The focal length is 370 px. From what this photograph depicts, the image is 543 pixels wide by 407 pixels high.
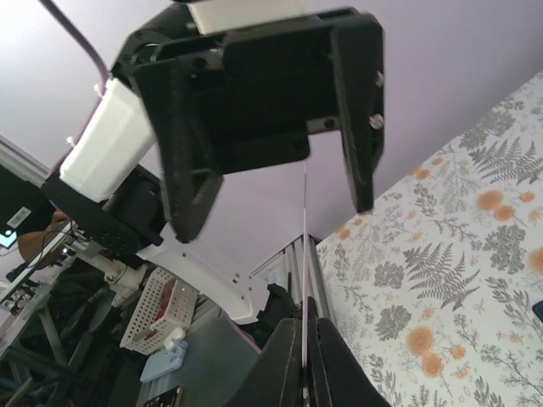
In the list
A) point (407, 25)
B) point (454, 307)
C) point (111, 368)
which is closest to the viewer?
point (454, 307)

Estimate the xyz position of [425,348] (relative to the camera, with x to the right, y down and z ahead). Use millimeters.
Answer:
(211, 198, 477)

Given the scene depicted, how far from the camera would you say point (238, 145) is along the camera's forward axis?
194 mm

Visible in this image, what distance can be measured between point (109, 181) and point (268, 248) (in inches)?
22.66

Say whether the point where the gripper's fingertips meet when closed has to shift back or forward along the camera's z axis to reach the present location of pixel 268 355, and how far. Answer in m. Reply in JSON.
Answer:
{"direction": "back", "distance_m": 0.024}

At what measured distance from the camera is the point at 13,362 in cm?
275.0

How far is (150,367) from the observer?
967 mm

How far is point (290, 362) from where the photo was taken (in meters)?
0.068

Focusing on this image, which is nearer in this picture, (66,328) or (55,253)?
(55,253)

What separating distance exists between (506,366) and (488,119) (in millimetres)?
484

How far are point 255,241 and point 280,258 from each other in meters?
0.074

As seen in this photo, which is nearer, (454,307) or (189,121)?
(189,121)

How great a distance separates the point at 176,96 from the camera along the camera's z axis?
149 mm

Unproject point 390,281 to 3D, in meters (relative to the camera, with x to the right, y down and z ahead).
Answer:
(0.203, 0.133, 0.601)

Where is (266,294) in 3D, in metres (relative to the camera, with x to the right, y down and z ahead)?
(-0.006, 0.140, 0.561)

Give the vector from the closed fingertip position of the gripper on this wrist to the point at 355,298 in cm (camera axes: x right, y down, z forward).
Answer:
(14.0, 13.3, 53.9)

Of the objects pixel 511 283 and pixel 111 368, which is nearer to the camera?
pixel 511 283

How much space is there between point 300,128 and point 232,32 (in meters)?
0.055

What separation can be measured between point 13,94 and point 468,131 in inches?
34.54

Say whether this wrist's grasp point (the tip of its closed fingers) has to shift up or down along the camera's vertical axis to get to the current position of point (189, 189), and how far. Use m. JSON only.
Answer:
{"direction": "up", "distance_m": 0.040}

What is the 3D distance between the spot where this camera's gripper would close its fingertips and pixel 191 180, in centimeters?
8.0

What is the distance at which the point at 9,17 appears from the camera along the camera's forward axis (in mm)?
654

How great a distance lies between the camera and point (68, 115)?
2.439 feet

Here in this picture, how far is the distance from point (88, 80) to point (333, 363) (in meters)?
0.778

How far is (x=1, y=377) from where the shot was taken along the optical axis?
2683 millimetres

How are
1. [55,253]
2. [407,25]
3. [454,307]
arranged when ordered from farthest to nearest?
[55,253]
[407,25]
[454,307]

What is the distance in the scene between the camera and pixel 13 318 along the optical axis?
3.133 metres
